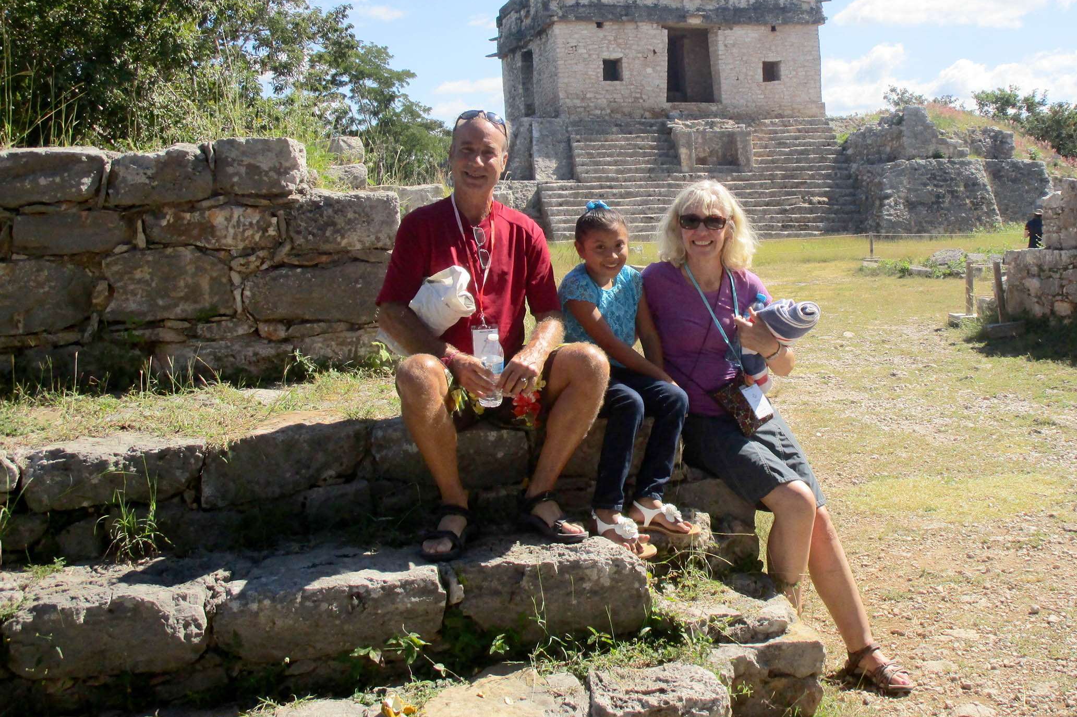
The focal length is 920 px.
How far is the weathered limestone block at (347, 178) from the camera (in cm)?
574.2
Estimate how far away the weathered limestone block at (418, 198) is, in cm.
593.6
